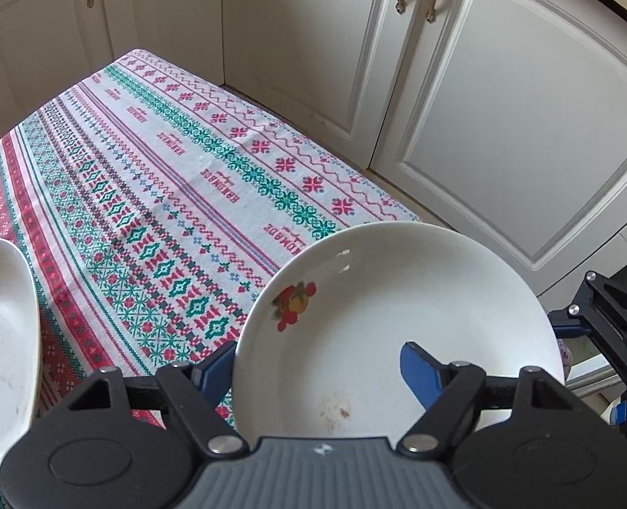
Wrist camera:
(1) What's the camera's distance to the point at column 236, row 306?
Solution: ~7.4 in.
(2) In this image, is the point at column 99, row 100 over 7 in away from the camera?
Solution: Yes.
(3) Based on this photo, what's the distance between the point at column 383, row 158 and the point at column 542, row 214?
Solution: ~16.9 in.
